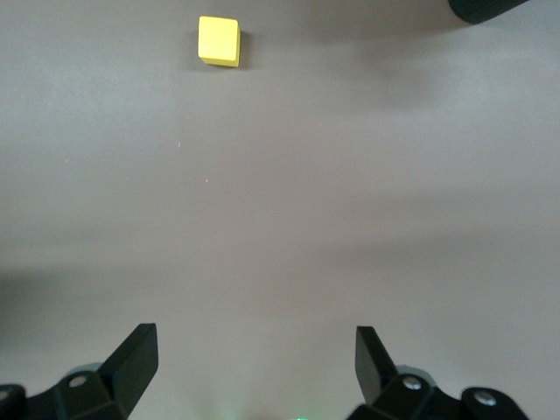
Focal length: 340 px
Query: Depth estimate for the block, please. Give it in millimetres. Use a full sentence.
Result: From where the picture was taken, the block is about 433 millimetres away.
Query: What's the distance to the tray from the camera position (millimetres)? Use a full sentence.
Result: I don't see the tray anywhere in the frame.
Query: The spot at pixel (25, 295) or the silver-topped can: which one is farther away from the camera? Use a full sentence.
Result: I can't spot any silver-topped can.
